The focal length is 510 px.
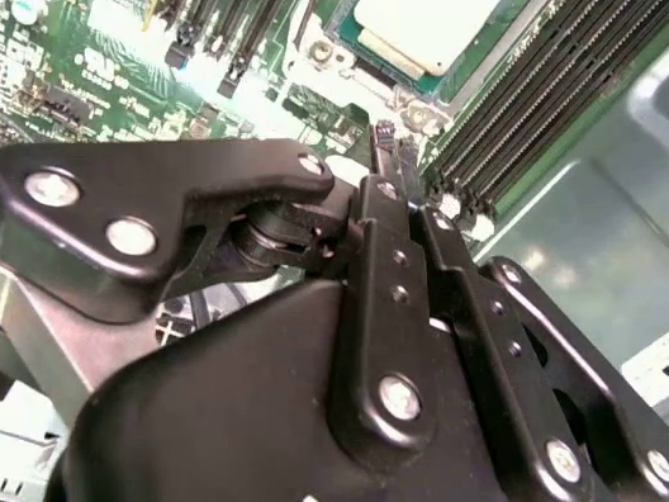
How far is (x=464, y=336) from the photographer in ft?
0.315

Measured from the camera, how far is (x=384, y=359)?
0.072m

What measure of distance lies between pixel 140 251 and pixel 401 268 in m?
0.047

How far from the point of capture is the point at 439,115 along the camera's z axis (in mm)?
208

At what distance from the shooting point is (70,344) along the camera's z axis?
2.67 inches

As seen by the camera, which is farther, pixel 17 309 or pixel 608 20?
pixel 608 20

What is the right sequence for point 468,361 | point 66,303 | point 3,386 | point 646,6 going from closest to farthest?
point 66,303 < point 468,361 < point 646,6 < point 3,386

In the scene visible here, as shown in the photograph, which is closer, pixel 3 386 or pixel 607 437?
pixel 607 437

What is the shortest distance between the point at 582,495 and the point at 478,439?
0.64 inches

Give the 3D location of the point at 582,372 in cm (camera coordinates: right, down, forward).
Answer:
(5.3, 2.6, 10.6)

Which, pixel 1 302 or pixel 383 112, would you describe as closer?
pixel 1 302

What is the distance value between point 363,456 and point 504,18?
0.178 metres

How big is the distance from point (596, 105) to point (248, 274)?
0.171 metres

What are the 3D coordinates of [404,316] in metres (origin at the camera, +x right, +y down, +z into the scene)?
(0.012, 0.011, 0.084)

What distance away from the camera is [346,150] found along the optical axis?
0.221 m

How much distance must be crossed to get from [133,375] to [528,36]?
191 millimetres

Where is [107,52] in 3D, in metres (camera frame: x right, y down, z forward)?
(-0.088, -0.076, 0.196)

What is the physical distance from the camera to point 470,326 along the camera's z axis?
0.096 m

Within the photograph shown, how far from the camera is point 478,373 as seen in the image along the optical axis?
0.088m

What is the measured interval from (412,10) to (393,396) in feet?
0.510

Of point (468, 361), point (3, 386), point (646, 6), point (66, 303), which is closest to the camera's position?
point (66, 303)

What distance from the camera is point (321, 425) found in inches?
2.64

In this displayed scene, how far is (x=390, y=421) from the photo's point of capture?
6.3cm
